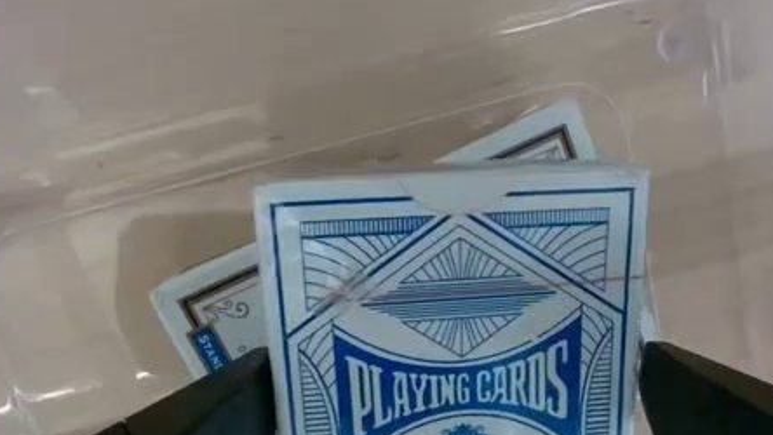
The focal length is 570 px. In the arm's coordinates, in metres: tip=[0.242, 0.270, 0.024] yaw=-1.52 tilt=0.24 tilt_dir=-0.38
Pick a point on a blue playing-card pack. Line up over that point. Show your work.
Blue playing-card pack: at (451, 277)
Where the gripper would land: (474, 375)
Offset right in the image ≈ -0.007 m
Offset up in the image ≈ 0.021 m
Image right, in the arm's axes = (cos(yaw), sin(yaw)) = (cos(-1.52), sin(-1.52)) = (0.051, -0.999)
Image up, in the arm's axes = (-sin(yaw), cos(yaw)) = (0.999, 0.051)
Move = offset right × image right + offset up × image up = -0.007 × (0.051, -0.999) + 0.021 × (0.999, 0.051) = (0.021, 0.008) m
Target = tip + move = (0.242, 0.270) + (0.021, 0.008) = (0.263, 0.278) m
Length of the move = √(0.021² + 0.008²) = 0.022 m
Already lined up (within 0.02 m)? 0.022 ≥ 0.02, so no
